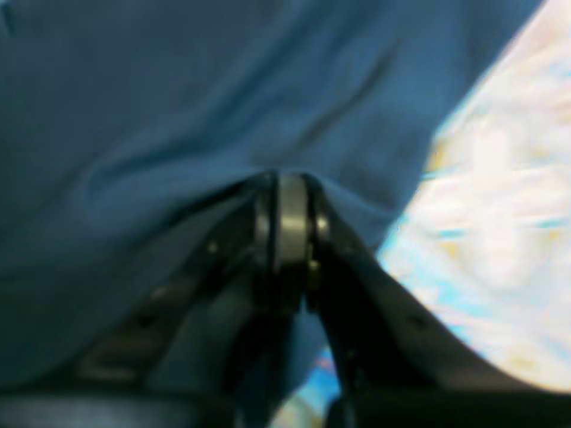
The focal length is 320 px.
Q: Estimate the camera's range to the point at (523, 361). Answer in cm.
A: Approximately 15.7cm.
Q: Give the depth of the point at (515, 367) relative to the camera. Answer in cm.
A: That's 15.7cm.
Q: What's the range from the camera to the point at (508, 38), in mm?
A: Estimated at 176mm.
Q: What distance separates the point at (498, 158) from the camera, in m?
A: Roughly 0.169m from the viewpoint.
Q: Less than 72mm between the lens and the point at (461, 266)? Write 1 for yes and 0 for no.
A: 0
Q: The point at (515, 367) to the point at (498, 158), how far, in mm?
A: I get 106mm.
